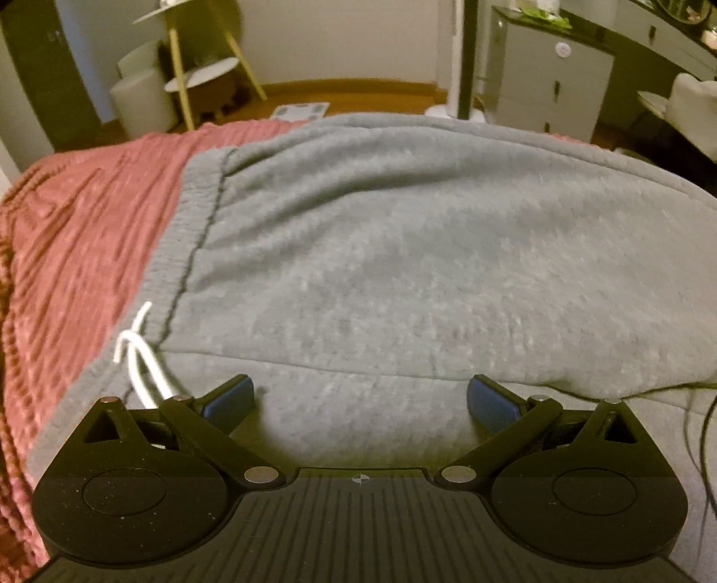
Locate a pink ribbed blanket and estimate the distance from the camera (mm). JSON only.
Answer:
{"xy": [90, 215], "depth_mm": 285}

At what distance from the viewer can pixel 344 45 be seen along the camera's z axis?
1.223 meters

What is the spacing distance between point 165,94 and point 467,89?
1.422 m

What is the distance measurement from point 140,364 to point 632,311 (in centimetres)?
29.6

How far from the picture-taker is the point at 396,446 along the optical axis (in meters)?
0.144

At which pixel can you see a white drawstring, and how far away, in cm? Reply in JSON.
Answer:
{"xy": [152, 365], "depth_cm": 15.2}

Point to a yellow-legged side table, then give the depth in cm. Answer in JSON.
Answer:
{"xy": [202, 67], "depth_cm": 122.4}

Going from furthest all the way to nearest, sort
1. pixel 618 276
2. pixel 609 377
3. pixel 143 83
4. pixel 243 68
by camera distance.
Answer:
pixel 243 68
pixel 143 83
pixel 618 276
pixel 609 377

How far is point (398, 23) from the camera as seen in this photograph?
1088 millimetres

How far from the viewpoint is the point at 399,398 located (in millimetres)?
152

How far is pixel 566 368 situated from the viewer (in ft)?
0.468

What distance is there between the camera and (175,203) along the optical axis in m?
0.273

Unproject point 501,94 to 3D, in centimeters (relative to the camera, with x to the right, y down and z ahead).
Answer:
(48.3, -70.2, 91.6)

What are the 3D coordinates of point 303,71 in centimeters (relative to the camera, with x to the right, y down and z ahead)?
(-28.4, -113.4, 137.3)

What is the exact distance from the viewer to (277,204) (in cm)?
21.7

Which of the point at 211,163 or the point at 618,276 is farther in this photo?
the point at 211,163

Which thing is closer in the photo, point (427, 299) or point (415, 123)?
point (427, 299)

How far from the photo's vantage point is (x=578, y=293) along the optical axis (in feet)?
0.545

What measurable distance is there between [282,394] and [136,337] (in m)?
0.095

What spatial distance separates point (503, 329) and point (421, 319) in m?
0.042
